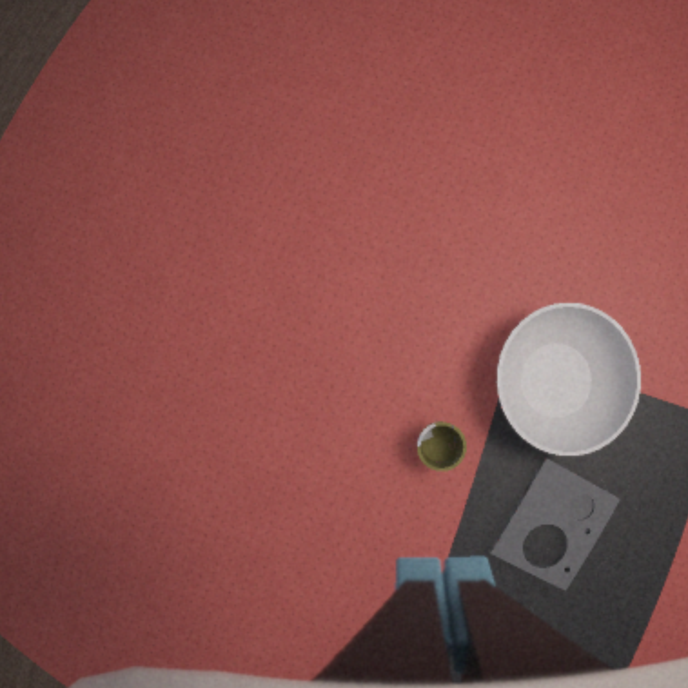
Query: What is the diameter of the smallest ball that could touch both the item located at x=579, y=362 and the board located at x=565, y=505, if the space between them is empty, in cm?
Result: 2
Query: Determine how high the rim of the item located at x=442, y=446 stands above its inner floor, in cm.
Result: 3
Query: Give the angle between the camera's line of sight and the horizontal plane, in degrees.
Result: 81
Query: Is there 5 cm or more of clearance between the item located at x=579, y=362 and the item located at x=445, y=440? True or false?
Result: False.
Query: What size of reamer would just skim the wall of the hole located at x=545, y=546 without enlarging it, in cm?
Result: 4
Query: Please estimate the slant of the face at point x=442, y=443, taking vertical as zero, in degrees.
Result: 90
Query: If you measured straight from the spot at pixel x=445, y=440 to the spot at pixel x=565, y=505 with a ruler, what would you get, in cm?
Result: 11
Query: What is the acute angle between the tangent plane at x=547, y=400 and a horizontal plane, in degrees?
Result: 2
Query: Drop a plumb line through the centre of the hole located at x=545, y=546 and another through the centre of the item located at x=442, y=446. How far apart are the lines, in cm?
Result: 12
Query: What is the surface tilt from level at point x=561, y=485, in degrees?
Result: 0
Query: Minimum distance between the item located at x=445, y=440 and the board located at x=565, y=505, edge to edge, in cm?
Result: 6
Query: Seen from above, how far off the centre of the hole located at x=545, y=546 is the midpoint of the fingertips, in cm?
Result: 13
